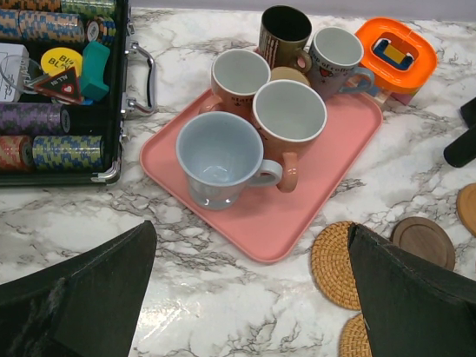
The pink tray @ [272, 221] — depth? Reply in plain English. Approximately 41.8 centimeters.
The pink tray @ [272, 221], left of the hand or right of it? Reply in plain English. Right, I think.
